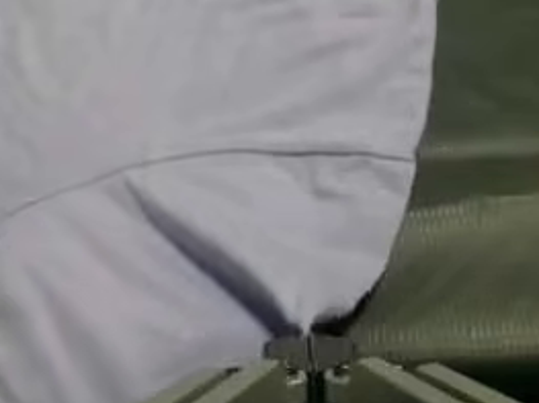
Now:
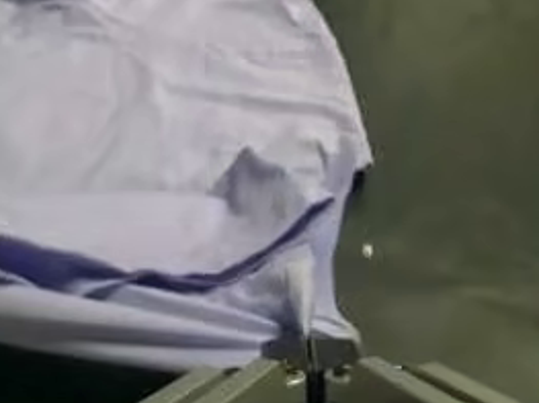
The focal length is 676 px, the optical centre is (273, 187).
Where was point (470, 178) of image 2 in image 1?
[507, 12]
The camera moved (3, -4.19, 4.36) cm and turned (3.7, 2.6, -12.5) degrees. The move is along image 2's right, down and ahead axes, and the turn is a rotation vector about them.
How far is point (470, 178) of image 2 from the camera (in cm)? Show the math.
In image 1: (507, 12)
Lens distortion: small
Without the rotation = (507, 12) rotated by (-3.7, -2.6, 12.5) degrees = (497, 110)
Shift in y = 110 - 178 = -68 px
Pixels from centre = 110 - 187 = -77 px
Depth = (focal length × move down - pixels from centre × move ahead) / shift = (676 × (-4.19) - (-77) × 4.36) / (-68) = (-2832.44 - (-335.72)) / (-68) = -2496.72 / (-68) = 36.7 cm
